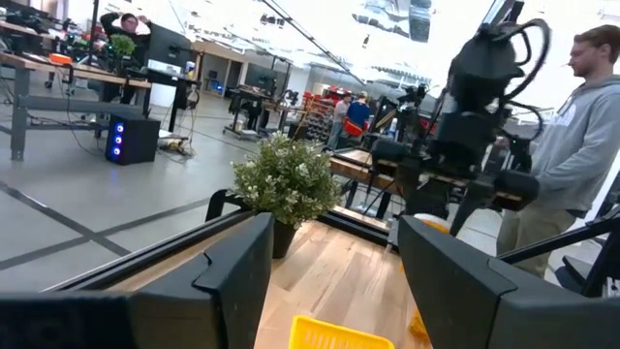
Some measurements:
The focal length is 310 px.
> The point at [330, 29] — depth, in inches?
188.3 in
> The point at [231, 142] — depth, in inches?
209.5 in
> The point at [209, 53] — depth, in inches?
197.3 in
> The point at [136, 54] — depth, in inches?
130.2 in
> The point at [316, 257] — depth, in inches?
24.2 in
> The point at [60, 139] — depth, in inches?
132.3 in
